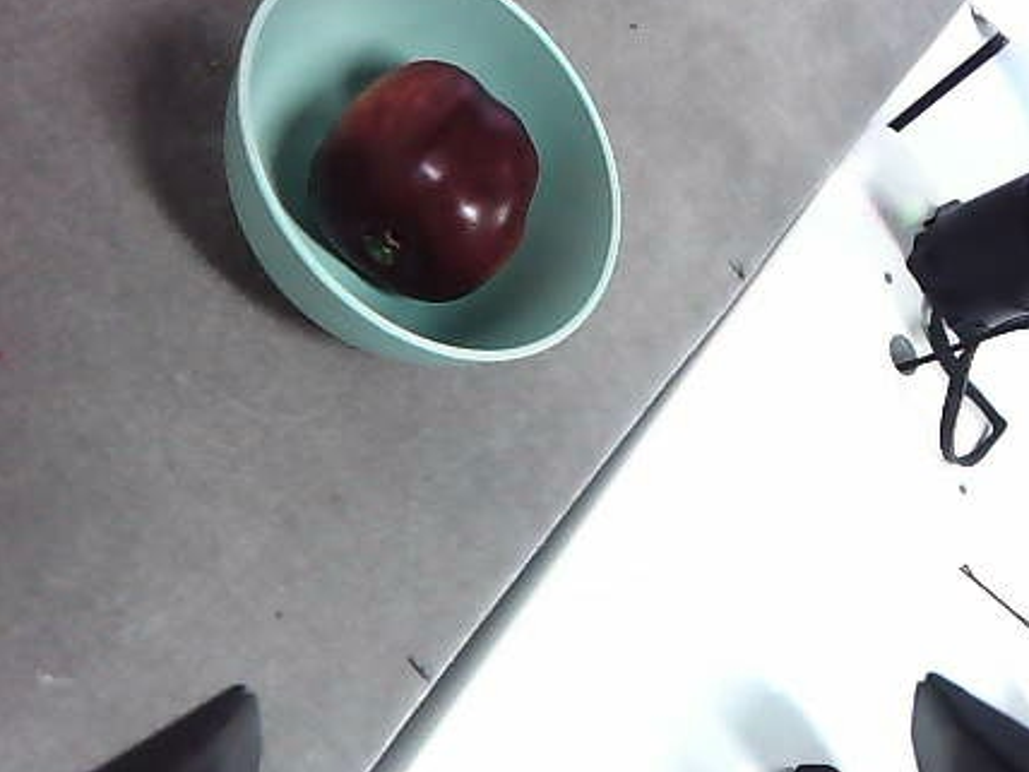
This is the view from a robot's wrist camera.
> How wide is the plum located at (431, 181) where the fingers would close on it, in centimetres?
I'd estimate 6.1 centimetres.
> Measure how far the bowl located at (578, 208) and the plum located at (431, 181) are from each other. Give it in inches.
The distance is about 2.3 inches.
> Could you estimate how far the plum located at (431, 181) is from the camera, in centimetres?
Approximately 30.6 centimetres.
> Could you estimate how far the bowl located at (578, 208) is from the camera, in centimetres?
34.8 centimetres from the camera.
